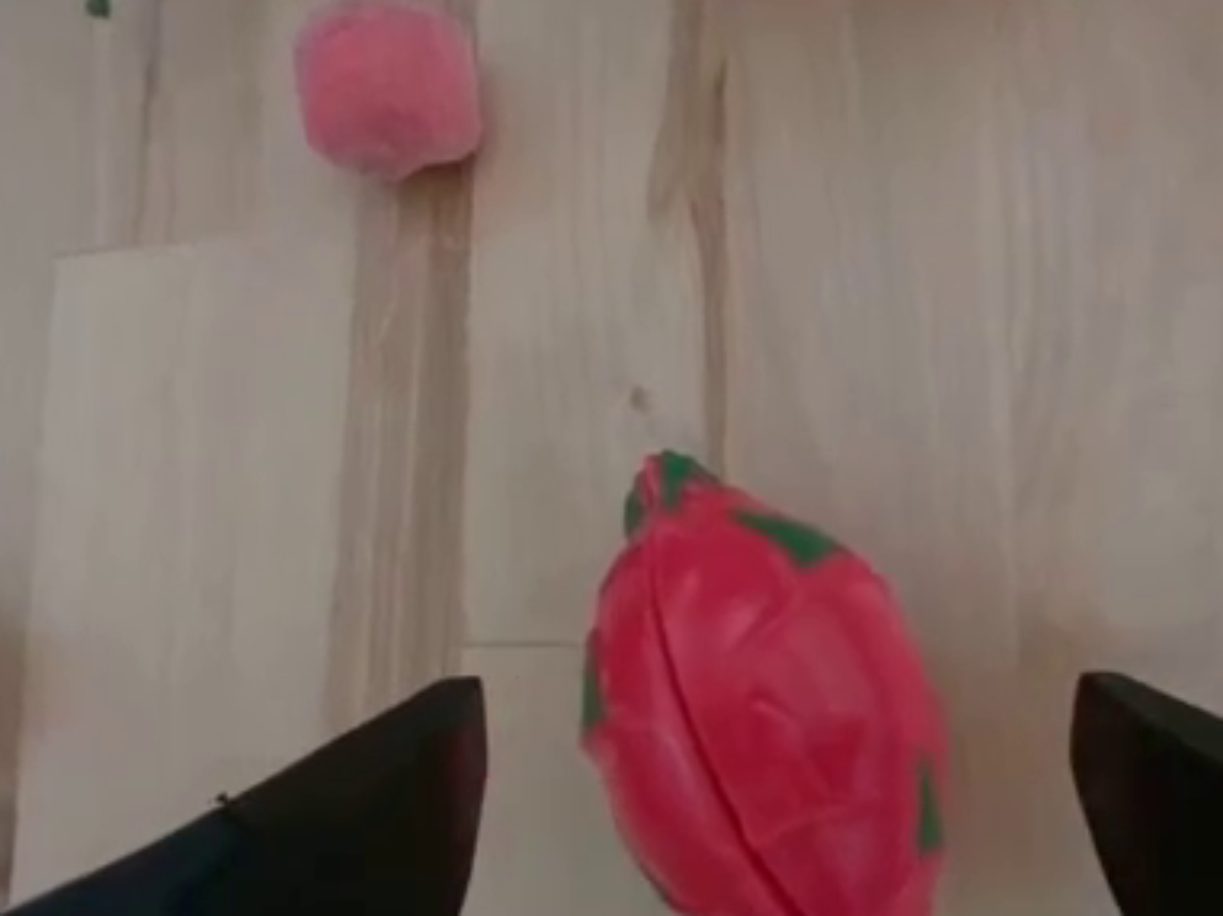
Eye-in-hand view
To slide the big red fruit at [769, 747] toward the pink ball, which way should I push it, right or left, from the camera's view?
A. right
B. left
B.
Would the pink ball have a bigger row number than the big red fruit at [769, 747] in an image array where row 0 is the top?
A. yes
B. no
B.
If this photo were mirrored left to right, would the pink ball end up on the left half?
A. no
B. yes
A.
